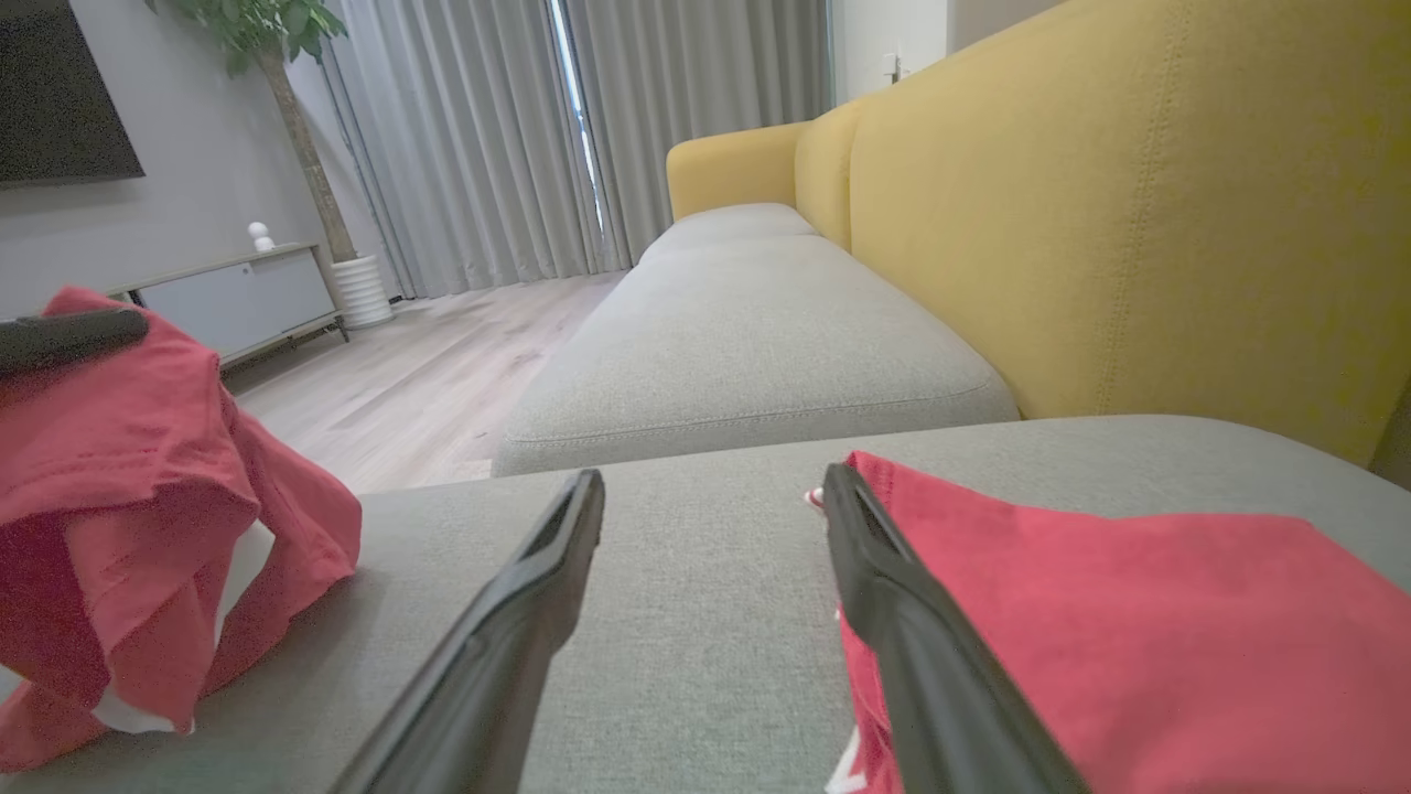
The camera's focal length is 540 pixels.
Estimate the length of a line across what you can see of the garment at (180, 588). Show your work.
Physical size ≈ 14.4 cm
Endpoints: (180, 331), (180, 730)
Size in the image = 730 - 331 = 399 px
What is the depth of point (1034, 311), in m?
0.53
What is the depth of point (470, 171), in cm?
331.0
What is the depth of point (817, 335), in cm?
62.2
